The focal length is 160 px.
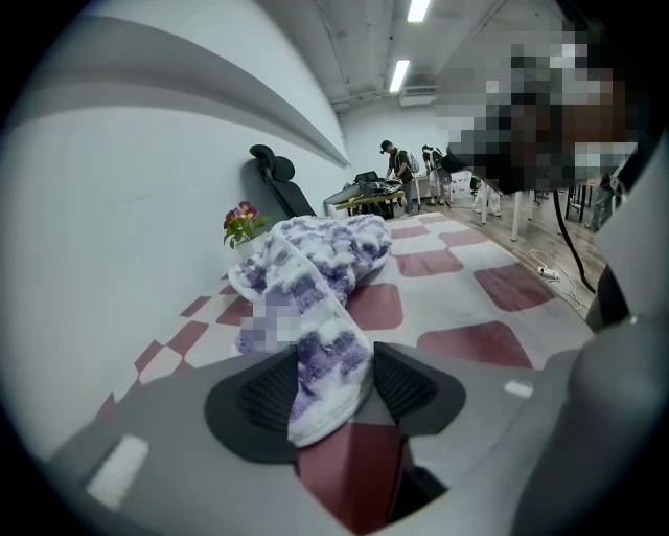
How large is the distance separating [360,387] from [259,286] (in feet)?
0.61

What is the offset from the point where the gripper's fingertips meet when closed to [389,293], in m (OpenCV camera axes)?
(0.054, -0.023, 0.060)

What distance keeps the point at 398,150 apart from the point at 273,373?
134.65 inches

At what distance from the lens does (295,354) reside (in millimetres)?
90

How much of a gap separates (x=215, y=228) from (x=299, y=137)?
1287mm

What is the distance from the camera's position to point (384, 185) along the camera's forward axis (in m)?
1.29

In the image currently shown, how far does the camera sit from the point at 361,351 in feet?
0.34

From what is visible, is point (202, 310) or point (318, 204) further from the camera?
point (318, 204)

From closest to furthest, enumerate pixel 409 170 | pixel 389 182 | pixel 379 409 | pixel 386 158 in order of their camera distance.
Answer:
pixel 379 409 → pixel 389 182 → pixel 409 170 → pixel 386 158

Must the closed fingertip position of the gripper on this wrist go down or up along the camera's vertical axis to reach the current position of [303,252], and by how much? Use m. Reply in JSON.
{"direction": "up", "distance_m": 0.068}

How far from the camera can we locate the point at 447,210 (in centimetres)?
271.0

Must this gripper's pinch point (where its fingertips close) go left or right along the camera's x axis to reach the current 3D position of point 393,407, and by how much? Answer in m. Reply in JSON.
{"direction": "right", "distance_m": 0.025}

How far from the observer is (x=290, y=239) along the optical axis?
0.516ft

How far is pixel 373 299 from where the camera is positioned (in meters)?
0.17

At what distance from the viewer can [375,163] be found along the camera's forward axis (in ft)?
11.70

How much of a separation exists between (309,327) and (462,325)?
0.13 meters

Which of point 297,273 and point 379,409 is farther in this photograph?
point 297,273

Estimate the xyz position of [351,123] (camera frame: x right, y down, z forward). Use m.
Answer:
(0.474, -3.777, 3.262)

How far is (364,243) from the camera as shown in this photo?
0.18m

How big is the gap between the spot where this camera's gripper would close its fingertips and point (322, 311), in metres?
0.03

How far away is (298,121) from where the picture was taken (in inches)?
36.97

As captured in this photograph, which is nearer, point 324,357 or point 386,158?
point 324,357

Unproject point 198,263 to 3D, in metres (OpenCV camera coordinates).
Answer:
(-0.381, -0.010, 0.362)

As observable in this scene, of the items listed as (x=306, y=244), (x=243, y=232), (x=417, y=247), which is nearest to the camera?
(x=306, y=244)

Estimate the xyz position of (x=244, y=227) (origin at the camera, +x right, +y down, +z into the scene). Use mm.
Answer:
(-211, -93, 337)

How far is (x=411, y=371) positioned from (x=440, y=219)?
0.40m

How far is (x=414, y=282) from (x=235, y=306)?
268 mm
